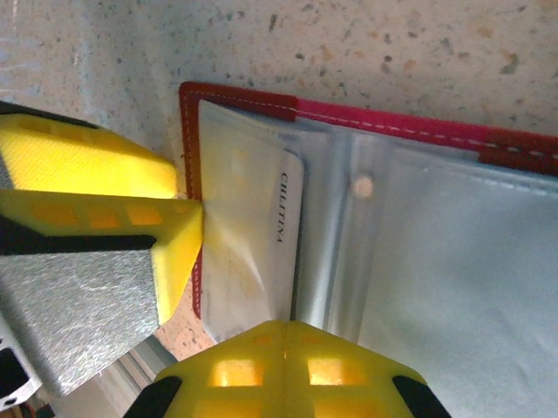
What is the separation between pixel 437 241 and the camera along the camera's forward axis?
7.4 centimetres

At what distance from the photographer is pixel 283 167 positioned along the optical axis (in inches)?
3.62

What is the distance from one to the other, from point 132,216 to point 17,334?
39 millimetres

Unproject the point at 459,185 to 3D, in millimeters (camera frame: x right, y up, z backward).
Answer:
(36, 5, -69)

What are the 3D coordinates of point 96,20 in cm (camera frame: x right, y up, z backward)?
(-8.1, 8.4, -14.8)

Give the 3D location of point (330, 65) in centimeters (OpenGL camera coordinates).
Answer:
(1.3, 3.7, -8.6)

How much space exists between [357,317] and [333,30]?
0.244 ft

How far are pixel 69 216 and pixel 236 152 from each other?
49 millimetres

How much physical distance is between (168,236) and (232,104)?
0.045 meters

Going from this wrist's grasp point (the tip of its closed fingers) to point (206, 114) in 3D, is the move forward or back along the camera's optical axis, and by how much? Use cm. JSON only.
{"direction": "forward", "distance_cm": 2.0}

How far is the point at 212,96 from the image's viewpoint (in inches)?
4.44

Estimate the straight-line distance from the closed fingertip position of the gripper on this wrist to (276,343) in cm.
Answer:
1.8

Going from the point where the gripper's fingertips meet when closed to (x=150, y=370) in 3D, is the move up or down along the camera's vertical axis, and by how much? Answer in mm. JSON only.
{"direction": "down", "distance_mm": 77}

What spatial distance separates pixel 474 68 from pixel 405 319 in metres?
0.058

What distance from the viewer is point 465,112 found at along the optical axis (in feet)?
0.231

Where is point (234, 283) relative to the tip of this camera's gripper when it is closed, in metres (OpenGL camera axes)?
(-0.018, 0.009, -0.029)

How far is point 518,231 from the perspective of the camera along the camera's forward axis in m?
0.064

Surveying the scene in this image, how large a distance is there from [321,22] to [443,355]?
0.283ft

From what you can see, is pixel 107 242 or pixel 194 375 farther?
pixel 107 242

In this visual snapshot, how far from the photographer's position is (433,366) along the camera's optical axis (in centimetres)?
8.3

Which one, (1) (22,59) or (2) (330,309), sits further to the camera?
(1) (22,59)

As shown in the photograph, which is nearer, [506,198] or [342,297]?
[506,198]

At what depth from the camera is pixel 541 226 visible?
0.203 feet

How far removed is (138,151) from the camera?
137mm

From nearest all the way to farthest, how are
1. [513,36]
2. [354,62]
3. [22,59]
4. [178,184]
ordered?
1. [513,36]
2. [354,62]
3. [178,184]
4. [22,59]

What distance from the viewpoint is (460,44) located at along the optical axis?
67 mm

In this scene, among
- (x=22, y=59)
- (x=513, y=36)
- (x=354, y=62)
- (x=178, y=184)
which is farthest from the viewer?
(x=22, y=59)
